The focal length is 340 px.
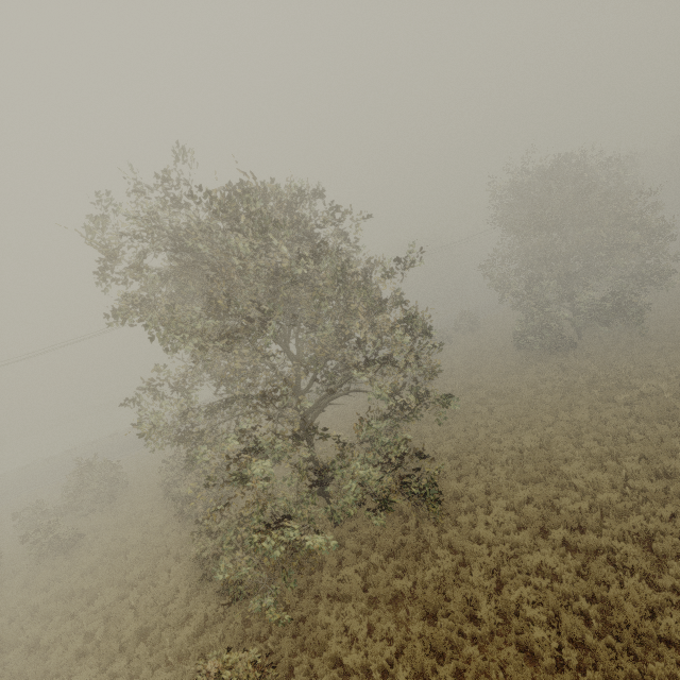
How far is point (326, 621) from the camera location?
1020 cm

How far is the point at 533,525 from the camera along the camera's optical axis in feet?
36.6

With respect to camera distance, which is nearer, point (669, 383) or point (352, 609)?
point (352, 609)

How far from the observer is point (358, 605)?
10406 mm

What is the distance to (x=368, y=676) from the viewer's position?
28.7 ft

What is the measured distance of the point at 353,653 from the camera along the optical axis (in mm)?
8930

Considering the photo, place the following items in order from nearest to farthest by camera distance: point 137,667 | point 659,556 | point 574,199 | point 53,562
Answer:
point 659,556
point 137,667
point 53,562
point 574,199

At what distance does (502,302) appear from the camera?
102 feet

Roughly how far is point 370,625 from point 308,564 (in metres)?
3.18

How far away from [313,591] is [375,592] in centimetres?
228

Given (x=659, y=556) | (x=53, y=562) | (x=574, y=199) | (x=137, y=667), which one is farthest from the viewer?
(x=574, y=199)

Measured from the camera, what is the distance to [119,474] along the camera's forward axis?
2427 cm

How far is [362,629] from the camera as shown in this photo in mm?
9969

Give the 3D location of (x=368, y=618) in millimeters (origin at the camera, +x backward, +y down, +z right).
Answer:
(-10234, 8395, 848)

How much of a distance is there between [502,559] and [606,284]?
3248 centimetres

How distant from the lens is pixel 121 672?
34.6ft

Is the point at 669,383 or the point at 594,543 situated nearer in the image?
the point at 594,543

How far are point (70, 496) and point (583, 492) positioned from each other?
2703 centimetres

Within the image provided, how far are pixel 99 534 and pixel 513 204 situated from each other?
3487 cm

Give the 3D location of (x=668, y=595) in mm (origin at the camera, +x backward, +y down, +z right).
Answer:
(-8562, 6435, 8282)

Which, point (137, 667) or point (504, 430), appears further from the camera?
point (504, 430)

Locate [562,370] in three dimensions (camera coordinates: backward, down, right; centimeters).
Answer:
(-2220, 198, 1454)
